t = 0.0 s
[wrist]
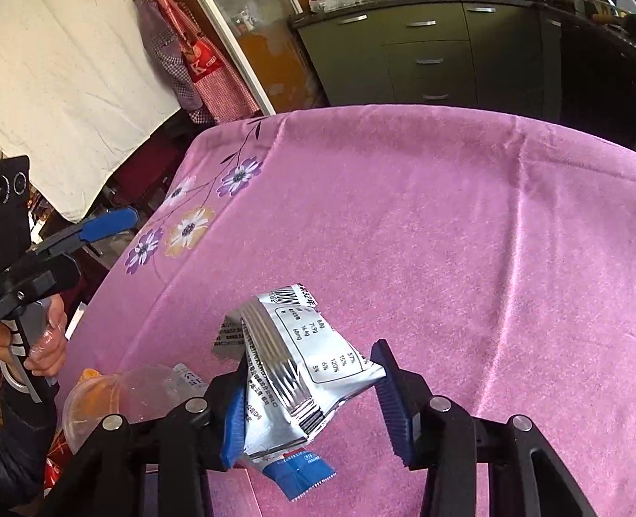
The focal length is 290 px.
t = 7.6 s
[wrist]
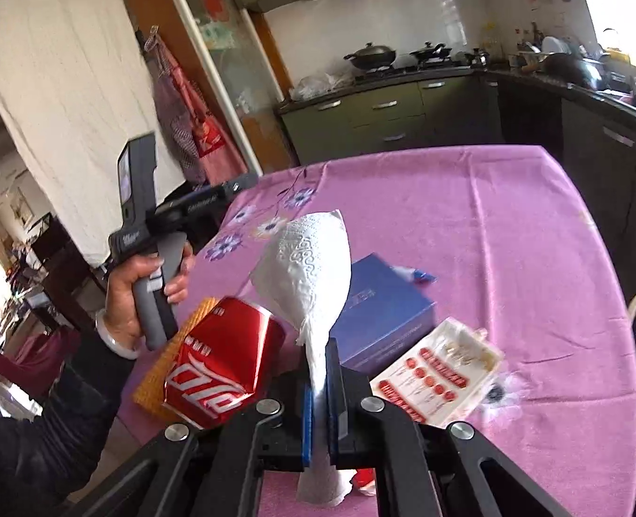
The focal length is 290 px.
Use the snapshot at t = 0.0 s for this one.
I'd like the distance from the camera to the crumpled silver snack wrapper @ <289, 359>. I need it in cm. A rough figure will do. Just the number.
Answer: 9
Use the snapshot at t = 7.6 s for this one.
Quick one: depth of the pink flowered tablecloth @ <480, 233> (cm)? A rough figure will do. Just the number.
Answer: 28
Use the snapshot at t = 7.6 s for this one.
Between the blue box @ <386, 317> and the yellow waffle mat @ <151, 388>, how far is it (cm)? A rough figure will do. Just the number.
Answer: 22
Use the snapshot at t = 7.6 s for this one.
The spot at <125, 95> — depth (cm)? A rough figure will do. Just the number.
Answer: 93
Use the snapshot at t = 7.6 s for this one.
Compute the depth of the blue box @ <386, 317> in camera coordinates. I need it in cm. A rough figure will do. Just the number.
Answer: 17
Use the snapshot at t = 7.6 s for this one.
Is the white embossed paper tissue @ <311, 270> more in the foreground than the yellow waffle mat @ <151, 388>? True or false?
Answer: True.
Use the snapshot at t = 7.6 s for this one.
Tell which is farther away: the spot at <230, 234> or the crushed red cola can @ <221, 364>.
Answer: spot at <230, 234>
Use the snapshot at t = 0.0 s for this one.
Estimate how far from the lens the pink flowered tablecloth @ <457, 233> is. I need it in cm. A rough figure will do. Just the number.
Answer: 17
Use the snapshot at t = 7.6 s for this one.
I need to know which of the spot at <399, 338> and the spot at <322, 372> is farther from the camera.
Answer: spot at <399, 338>
